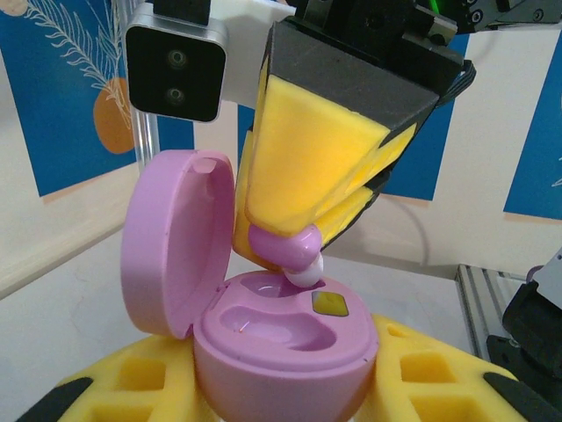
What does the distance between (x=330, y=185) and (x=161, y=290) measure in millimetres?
47

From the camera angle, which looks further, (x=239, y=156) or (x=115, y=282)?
(x=239, y=156)

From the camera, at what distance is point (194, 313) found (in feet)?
0.248

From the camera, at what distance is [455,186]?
64.2 centimetres

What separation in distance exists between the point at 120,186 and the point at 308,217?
79.0cm

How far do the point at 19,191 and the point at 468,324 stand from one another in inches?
29.65

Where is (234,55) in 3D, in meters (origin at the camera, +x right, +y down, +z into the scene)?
(-0.022, -0.072, 0.160)

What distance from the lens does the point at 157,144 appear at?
823 mm

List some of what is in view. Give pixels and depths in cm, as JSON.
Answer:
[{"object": "pink earbud", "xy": [294, 255], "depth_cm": 8.9}, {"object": "charging case", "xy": [281, 352], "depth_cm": 6.1}, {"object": "lid", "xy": [176, 246], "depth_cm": 7.9}]

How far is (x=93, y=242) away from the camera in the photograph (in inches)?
28.70

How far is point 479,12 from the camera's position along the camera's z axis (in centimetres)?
17.7

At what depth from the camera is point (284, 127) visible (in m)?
0.086

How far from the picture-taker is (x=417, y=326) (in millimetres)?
522

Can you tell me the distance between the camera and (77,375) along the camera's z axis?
0.063 metres

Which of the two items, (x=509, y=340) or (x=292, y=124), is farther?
(x=509, y=340)

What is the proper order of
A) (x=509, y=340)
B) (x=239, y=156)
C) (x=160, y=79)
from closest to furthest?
1. (x=160, y=79)
2. (x=509, y=340)
3. (x=239, y=156)

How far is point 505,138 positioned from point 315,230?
0.635 meters

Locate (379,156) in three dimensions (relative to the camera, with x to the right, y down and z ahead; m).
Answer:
(0.027, -0.015, 0.096)
